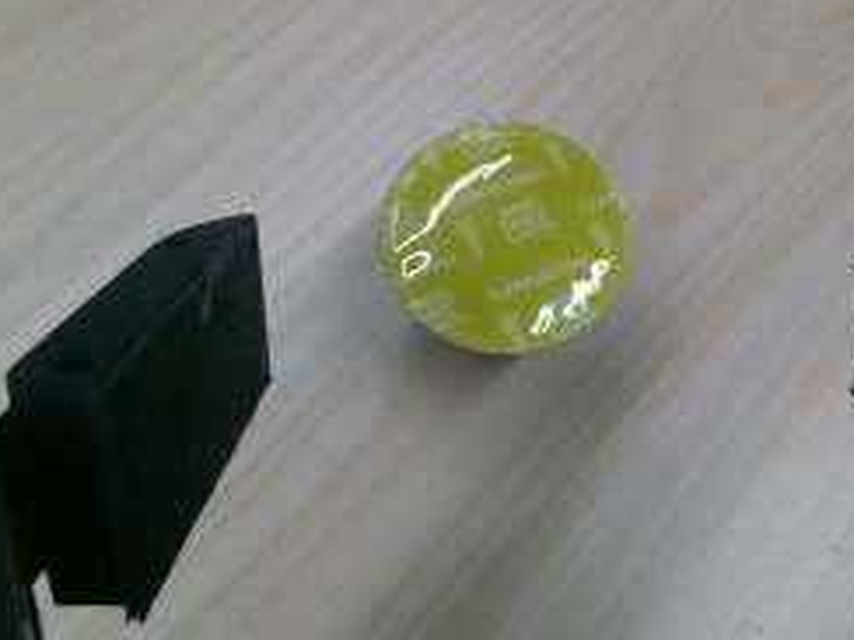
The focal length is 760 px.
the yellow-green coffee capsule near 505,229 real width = 2 in
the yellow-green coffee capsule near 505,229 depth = 6 in
